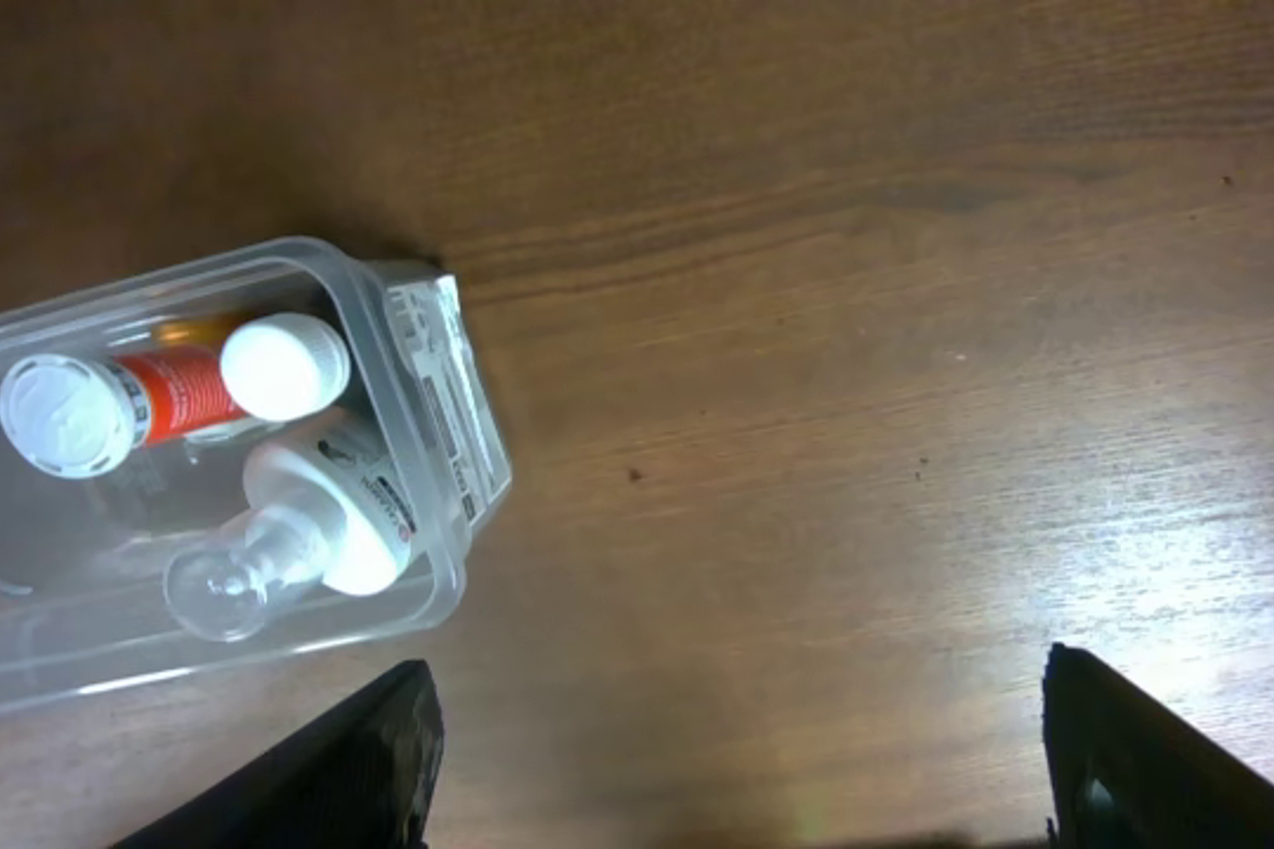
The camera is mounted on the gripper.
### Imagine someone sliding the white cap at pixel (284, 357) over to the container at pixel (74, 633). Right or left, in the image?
Left

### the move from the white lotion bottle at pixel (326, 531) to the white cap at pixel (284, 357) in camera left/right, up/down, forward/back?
Left: 0.2 cm, up: 5.3 cm, back: 2.1 cm

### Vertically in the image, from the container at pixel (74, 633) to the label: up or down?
Up

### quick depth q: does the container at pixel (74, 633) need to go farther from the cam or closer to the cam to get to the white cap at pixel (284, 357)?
Closer

